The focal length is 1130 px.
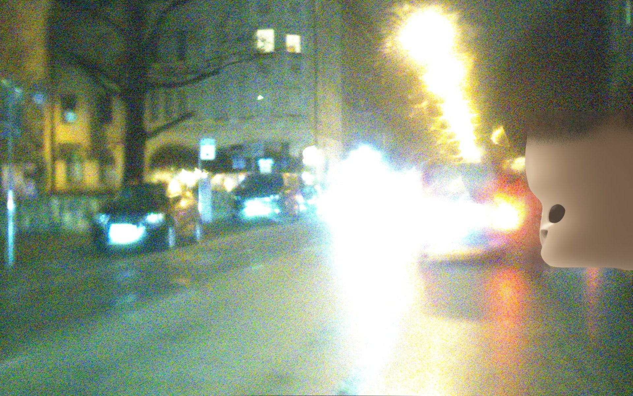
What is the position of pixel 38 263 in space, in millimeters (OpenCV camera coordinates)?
(-5423, 1361, 22162)

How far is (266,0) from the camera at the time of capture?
66937 mm

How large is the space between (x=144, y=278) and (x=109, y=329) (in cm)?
1311

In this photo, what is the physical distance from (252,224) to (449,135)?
1403 cm

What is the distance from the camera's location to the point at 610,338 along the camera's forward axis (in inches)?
443

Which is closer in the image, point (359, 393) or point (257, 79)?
point (359, 393)

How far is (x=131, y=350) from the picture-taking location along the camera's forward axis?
10340mm

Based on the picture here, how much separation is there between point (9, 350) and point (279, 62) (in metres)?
57.0

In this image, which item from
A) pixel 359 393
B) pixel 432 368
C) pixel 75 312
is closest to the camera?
pixel 359 393

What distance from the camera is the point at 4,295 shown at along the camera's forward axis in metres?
16.3

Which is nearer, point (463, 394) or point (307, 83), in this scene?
point (463, 394)

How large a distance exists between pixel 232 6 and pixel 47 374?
6013 cm

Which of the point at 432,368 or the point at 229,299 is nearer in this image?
the point at 432,368

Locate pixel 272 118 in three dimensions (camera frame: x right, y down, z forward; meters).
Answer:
(-2.49, -4.41, 66.86)

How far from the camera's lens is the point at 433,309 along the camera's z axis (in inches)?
542

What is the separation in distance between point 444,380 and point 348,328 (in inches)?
127

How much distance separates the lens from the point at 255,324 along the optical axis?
40.0ft

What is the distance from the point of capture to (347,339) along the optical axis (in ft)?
37.2

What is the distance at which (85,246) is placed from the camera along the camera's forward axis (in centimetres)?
2761

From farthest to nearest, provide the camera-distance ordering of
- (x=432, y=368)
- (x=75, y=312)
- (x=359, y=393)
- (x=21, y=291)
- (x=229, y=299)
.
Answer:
(x=21, y=291) → (x=229, y=299) → (x=75, y=312) → (x=432, y=368) → (x=359, y=393)

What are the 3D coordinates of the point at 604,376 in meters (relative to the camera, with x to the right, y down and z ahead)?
(2.35, 1.47, 9.17)

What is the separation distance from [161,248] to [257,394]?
56.3 feet

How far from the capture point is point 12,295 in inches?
638
